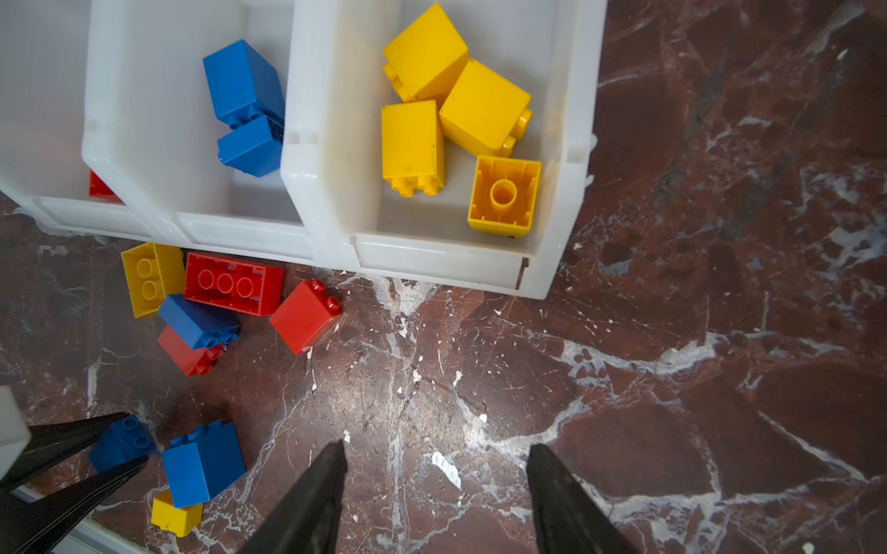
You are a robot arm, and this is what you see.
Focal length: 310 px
If motion from the yellow brick at (485, 114)'s position to the blue lego at (201, 456)'s position continued one more equal step, would it end up to the left or right of the blue lego at (201, 456)?
left
Drawing a vertical divider line midway between the yellow brick at (485, 114) and the blue lego at (201, 456), which side of it is the yellow brick at (485, 114) on, left or right?
right
Ranked by vertical place in the image, with rank 1 nearest the top edge, which of the yellow brick at (485, 114) or the blue lego at (201, 456) has the lower-numbered rank?
the yellow brick
To reach the red lego at (235, 285) from the image centre, should the gripper move towards or away from the image's left edge?
towards
